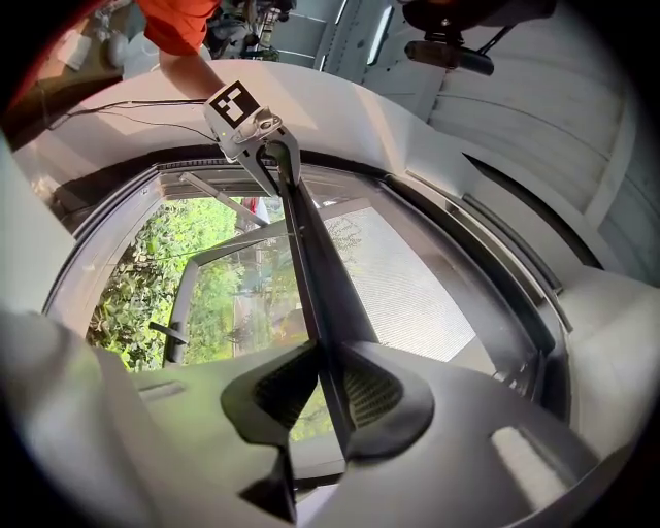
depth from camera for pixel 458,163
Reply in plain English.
About 562 mm from the camera.
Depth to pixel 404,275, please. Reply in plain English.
The depth is 377 mm.
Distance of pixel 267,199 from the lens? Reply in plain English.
The depth is 485 mm.
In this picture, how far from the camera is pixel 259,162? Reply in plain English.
Close to 217 mm.
